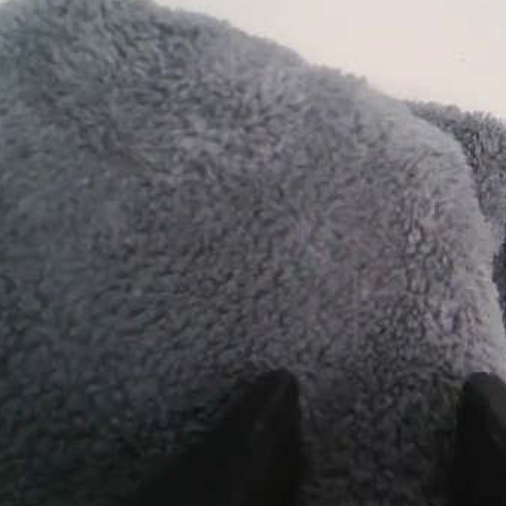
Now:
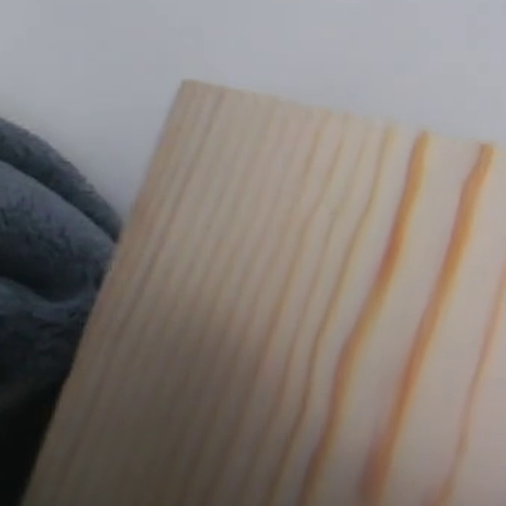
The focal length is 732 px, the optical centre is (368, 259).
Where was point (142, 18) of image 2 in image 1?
out of view
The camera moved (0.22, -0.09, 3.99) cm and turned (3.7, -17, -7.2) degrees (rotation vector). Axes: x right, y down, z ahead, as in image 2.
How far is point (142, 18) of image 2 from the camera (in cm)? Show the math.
Match in image 1: out of view, so can't triangulate
Estimated depth ≈ 20.9 cm
